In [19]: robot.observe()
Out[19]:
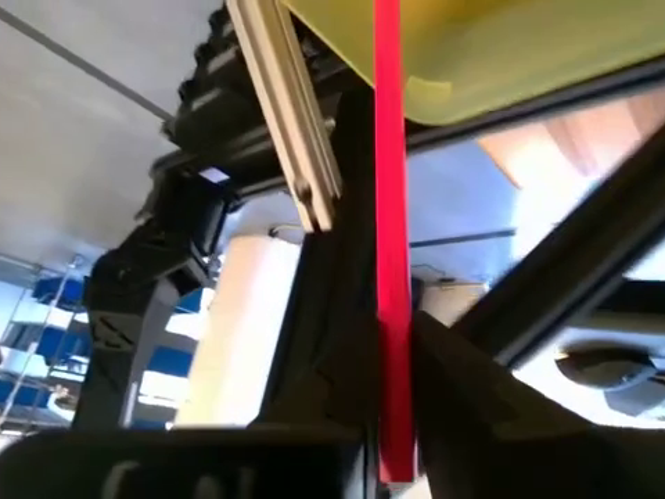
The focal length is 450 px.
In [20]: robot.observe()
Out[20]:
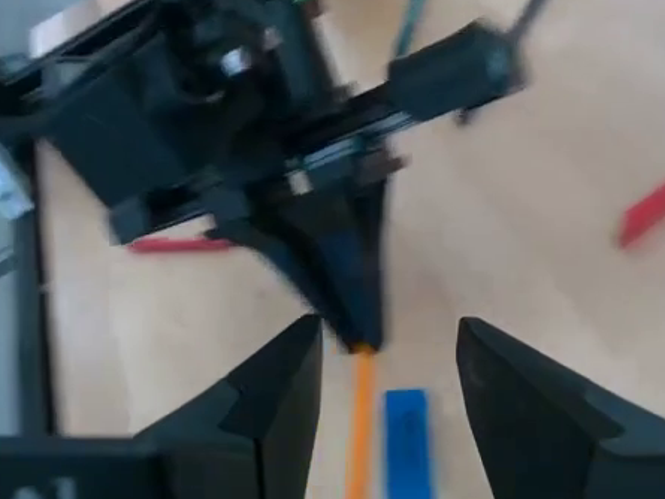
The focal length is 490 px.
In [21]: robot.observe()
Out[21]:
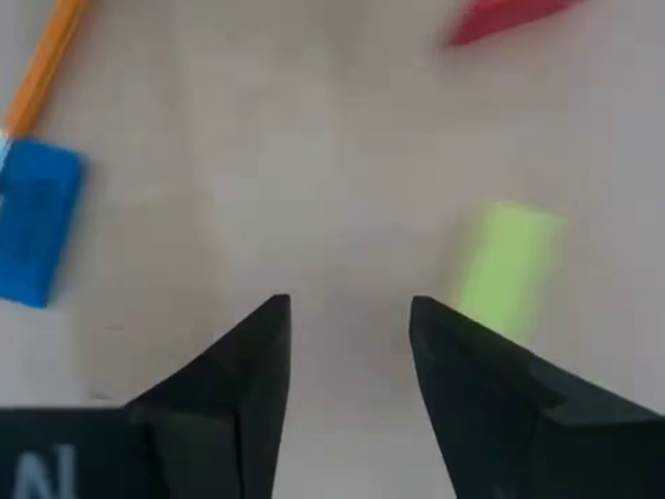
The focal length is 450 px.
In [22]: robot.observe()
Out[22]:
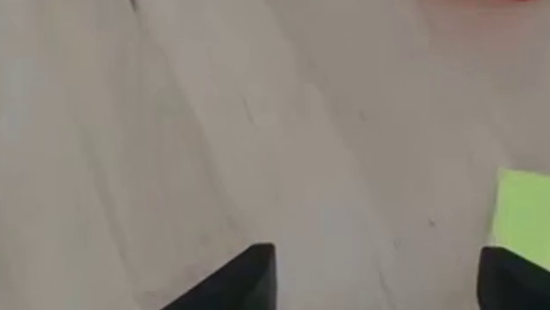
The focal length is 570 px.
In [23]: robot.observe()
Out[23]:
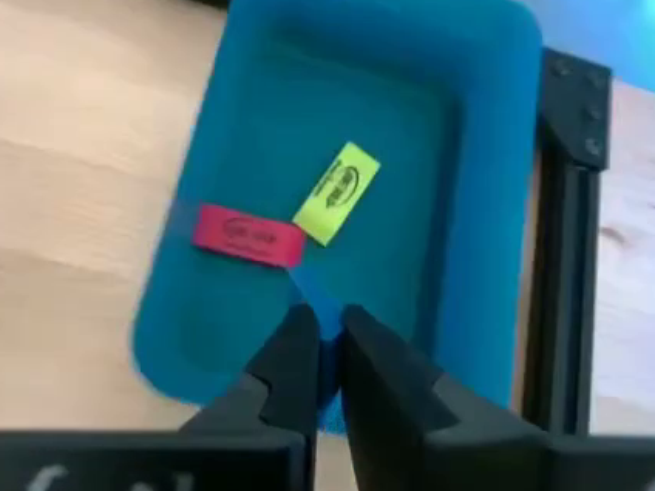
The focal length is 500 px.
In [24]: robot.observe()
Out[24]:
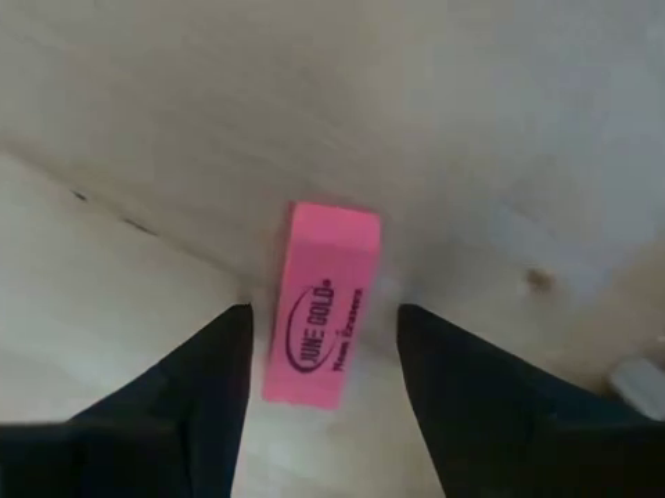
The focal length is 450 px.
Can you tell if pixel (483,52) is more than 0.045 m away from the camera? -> yes
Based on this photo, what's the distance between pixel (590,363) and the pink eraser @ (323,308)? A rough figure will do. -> approximately 0.07 m
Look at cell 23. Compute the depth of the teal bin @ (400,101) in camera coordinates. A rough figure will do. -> approximately 0.28 m
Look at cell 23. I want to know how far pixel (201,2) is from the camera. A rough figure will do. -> approximately 0.25 m
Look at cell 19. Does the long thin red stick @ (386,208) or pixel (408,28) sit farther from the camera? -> pixel (408,28)
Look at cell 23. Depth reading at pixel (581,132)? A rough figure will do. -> approximately 0.27 m
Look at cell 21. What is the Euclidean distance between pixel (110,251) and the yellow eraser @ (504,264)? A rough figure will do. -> approximately 0.12 m
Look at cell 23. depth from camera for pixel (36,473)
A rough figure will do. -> approximately 0.03 m
